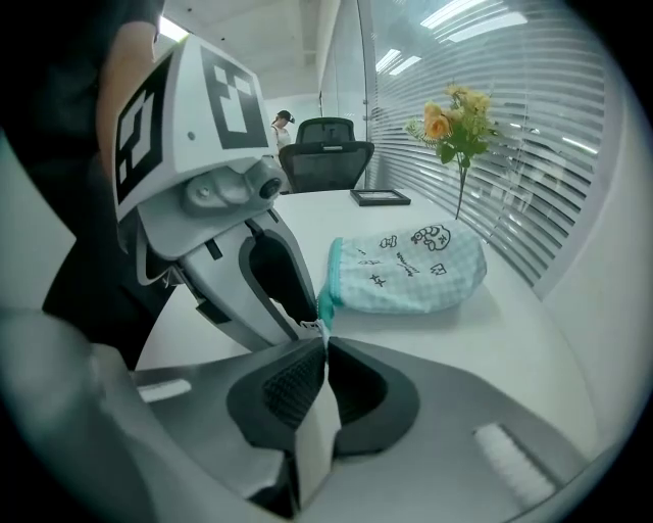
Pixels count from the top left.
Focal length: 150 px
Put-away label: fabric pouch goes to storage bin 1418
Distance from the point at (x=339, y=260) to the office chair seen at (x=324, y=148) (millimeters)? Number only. 769
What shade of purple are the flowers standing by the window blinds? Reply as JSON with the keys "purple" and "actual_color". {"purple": false, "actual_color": "yellow and orange"}
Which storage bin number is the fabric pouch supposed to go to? The fabric pouch should go to storage bin 1418.
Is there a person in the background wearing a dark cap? Yes, there is.
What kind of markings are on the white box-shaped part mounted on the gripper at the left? It has black-and-white square marker patterns, like fiducial tags.
